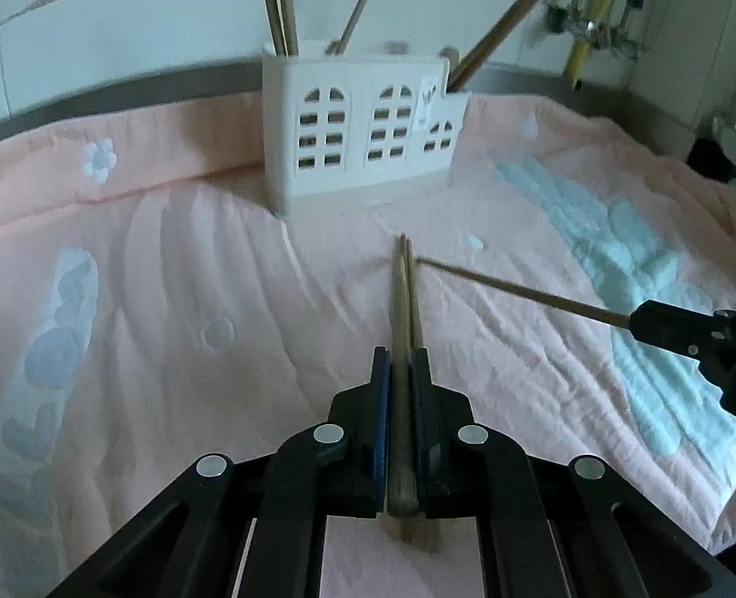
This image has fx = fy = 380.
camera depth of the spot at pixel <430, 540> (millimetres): 163
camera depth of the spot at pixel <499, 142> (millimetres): 476
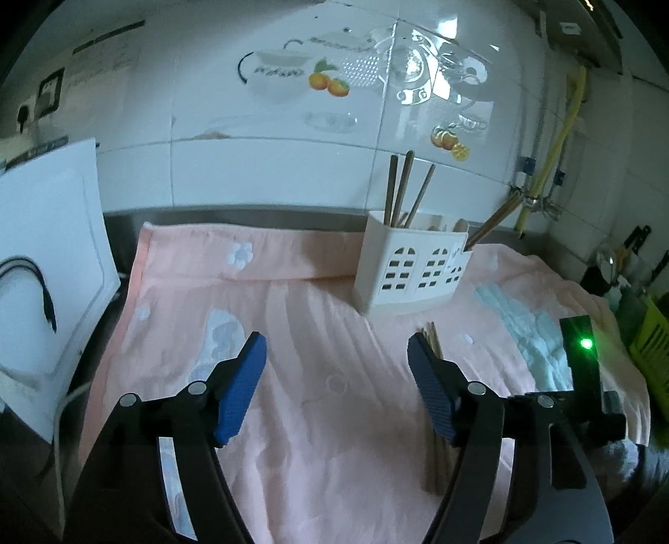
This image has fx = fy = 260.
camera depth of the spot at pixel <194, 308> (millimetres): 331
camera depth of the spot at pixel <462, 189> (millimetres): 469
